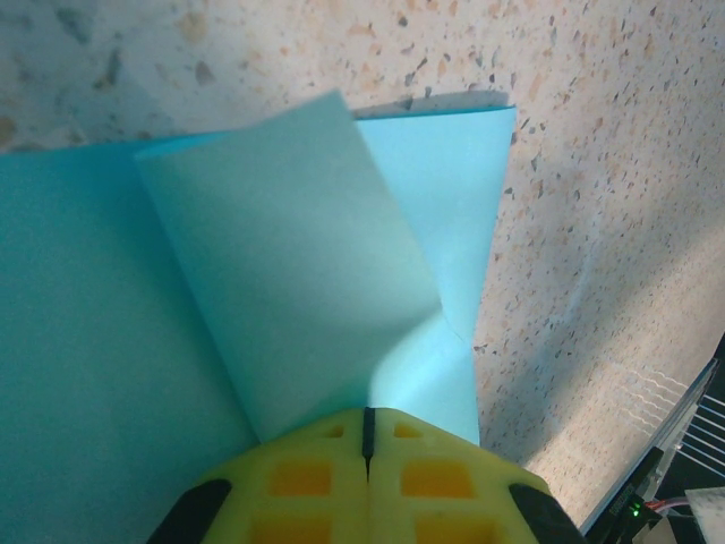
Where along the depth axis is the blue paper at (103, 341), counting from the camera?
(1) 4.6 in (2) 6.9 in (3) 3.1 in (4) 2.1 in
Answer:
(4) 2.1 in
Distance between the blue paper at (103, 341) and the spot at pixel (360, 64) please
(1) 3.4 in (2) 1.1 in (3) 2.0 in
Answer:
(3) 2.0 in
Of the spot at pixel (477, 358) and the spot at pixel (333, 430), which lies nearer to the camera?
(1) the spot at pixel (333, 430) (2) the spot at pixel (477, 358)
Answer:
(1) the spot at pixel (333, 430)
